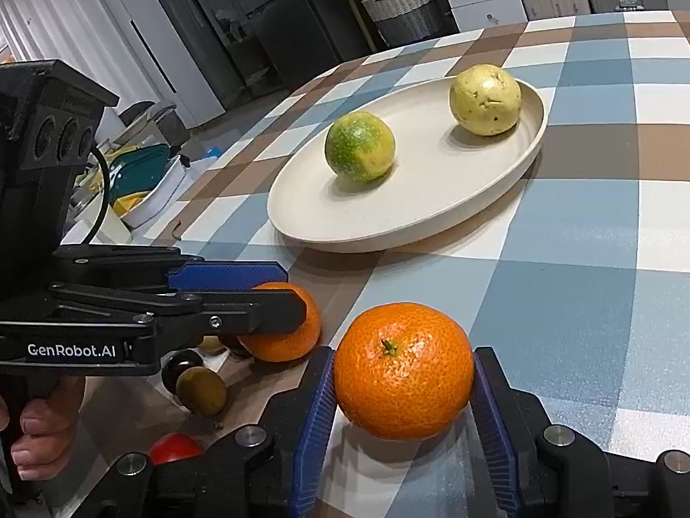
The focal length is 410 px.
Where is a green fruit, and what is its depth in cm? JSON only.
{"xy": [359, 146], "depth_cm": 25.3}
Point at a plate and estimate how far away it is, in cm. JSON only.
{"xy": [417, 224], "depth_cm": 19.1}
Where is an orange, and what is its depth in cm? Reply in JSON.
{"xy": [404, 371], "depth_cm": 10.3}
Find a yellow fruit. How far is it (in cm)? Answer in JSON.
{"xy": [485, 99], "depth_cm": 23.7}
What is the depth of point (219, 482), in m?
0.06
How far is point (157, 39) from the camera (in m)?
2.54
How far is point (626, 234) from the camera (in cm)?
17.0
